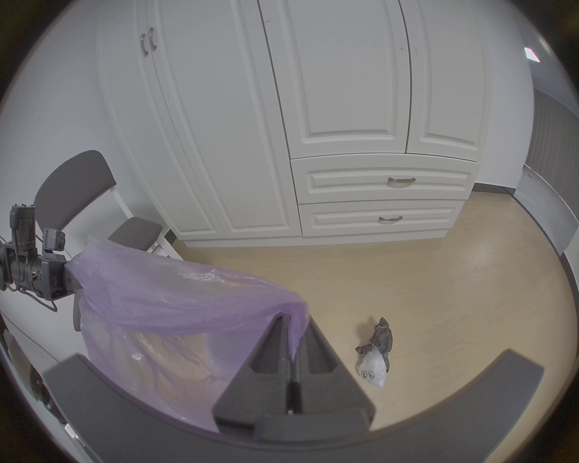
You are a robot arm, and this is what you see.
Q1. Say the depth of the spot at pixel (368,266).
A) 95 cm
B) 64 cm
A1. B) 64 cm

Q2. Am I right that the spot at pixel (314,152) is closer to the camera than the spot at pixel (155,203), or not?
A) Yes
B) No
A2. A) Yes

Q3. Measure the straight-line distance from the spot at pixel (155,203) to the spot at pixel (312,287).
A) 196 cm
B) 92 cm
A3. B) 92 cm

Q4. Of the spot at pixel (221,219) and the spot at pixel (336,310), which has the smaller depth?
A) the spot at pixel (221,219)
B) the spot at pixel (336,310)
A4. B) the spot at pixel (336,310)

